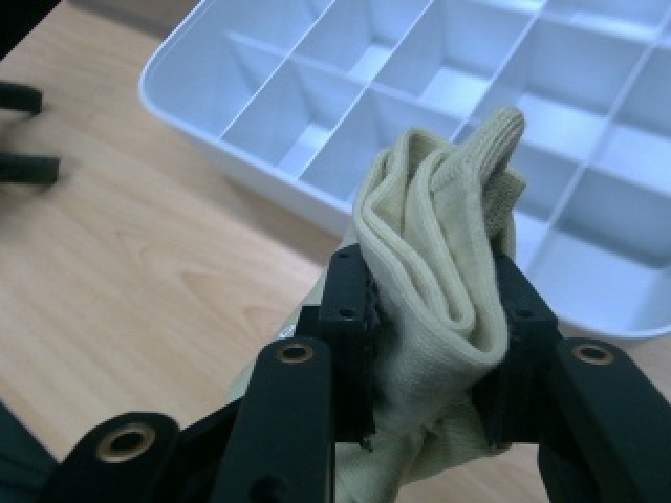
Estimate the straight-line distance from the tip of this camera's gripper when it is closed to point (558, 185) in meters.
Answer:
0.155

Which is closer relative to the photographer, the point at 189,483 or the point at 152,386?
the point at 189,483

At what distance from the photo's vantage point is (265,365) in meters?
0.068

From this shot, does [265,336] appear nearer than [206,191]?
Yes

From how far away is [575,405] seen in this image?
0.058 metres

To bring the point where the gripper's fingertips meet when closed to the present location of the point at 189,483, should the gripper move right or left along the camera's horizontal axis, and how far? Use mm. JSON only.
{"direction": "left", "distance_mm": 38}

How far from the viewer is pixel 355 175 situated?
0.289 meters

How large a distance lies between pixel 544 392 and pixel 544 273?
183mm

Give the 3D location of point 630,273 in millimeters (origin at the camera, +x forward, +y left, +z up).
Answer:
(223, -153, -12)

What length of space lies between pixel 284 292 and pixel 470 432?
0.204 meters

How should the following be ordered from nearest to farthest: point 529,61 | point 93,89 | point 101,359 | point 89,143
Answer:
1. point 529,61
2. point 101,359
3. point 89,143
4. point 93,89

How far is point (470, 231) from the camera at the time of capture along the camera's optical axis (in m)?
0.082

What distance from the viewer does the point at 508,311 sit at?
75 mm

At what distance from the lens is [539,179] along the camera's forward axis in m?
0.231

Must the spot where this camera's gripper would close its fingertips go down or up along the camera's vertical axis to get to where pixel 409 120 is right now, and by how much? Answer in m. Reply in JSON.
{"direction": "up", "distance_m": 0.082}

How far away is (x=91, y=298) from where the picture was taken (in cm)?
32.4

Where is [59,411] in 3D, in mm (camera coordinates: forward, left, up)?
(295, 168, -99)

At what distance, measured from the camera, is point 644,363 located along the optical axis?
0.206 meters

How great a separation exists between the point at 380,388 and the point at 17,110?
46.5 cm

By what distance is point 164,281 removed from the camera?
312mm

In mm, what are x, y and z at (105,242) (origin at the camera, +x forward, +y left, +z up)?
(342, 164, 7)

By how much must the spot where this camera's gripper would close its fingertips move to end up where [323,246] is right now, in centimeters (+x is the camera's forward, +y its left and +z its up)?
(17.6, 2.6, 1.0)

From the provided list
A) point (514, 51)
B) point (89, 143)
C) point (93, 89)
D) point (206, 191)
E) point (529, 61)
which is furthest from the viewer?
point (93, 89)

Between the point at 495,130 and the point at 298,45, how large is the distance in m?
0.231

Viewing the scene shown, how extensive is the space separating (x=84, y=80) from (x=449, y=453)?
0.468 m

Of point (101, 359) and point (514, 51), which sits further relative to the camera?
point (101, 359)

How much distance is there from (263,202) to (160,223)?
0.078 m
